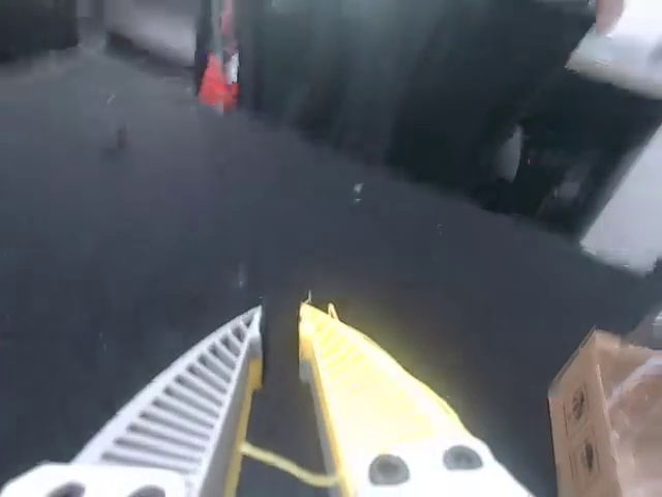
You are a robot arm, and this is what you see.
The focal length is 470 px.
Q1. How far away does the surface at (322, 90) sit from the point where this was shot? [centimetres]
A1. 62.2 centimetres.

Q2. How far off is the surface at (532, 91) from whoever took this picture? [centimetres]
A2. 61.5 centimetres from the camera.

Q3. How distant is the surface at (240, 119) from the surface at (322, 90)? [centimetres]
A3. Somewhere around 11.7 centimetres.

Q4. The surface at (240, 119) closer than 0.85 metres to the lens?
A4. yes

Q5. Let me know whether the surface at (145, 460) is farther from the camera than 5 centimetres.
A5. yes

